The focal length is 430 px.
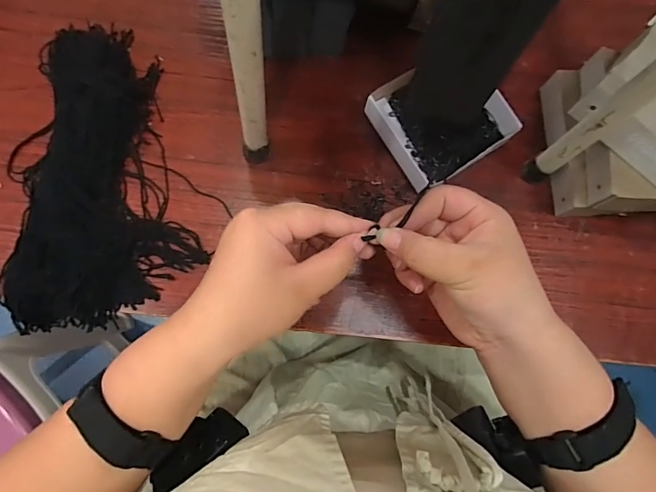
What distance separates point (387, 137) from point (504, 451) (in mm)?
267

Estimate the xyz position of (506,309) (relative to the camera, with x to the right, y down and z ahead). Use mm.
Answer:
(105, 38, 249)

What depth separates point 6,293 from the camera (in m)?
0.35

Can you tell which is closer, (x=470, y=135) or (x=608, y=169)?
(x=608, y=169)

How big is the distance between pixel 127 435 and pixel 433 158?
32.2 centimetres

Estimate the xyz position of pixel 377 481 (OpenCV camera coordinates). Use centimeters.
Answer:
(2.5, 12.2, 21.7)

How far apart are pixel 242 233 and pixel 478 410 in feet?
0.70

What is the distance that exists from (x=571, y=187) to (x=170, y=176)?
0.35 meters

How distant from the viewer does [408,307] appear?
1.234 feet

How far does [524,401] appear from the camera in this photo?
0.27 metres

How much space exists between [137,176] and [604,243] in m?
0.43

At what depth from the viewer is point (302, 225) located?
0.831 feet

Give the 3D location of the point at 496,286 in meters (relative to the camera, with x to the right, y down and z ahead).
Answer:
(0.098, 0.024, 0.247)

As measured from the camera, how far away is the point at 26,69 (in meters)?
0.39

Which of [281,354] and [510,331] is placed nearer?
[510,331]

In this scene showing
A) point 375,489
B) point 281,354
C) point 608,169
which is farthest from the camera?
point 281,354

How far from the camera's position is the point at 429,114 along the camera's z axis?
1.310 ft

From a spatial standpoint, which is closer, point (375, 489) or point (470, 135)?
point (375, 489)

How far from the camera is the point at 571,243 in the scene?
15.46 inches

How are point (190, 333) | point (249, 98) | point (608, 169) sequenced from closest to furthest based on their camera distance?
point (190, 333) < point (249, 98) < point (608, 169)

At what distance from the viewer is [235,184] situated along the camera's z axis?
38.7cm

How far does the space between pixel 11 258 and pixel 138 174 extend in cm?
12.2

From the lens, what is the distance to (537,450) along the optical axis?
27.2cm
